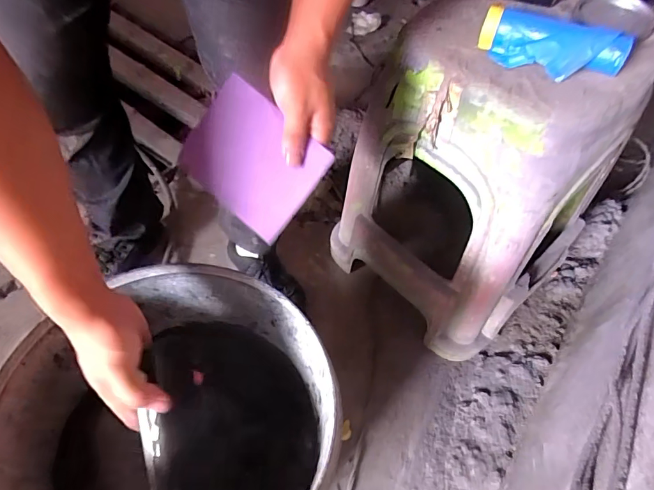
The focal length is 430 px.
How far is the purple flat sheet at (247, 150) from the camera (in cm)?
44.1
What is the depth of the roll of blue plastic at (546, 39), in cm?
48.4
